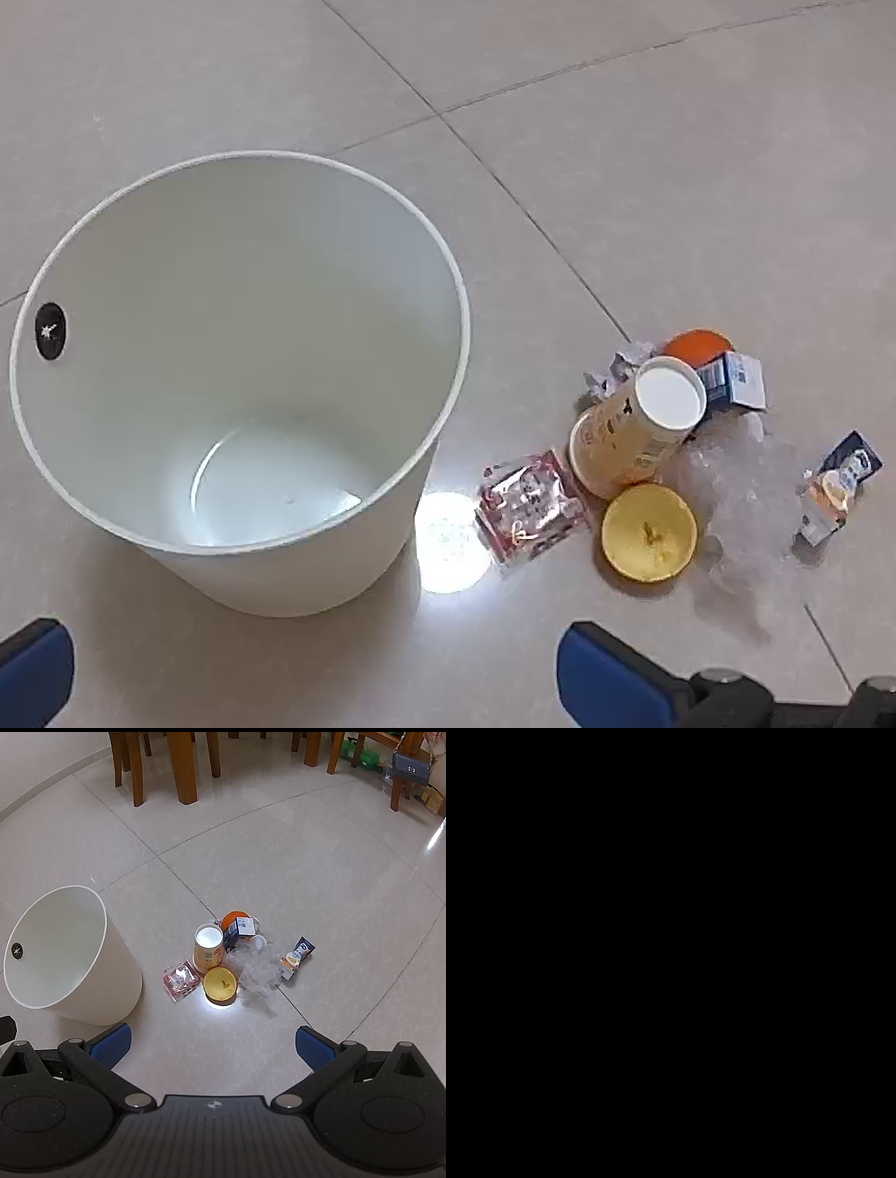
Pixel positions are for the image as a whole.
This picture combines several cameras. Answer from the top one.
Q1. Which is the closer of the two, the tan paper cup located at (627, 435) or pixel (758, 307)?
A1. tan paper cup located at (627, 435)

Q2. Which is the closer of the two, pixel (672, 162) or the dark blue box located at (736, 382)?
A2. dark blue box located at (736, 382)

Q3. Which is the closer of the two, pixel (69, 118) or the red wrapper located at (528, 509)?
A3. red wrapper located at (528, 509)

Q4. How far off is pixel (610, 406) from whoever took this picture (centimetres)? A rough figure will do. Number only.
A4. 56

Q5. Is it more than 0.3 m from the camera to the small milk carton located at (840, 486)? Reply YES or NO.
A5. YES

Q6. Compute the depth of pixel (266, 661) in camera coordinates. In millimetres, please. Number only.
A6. 552

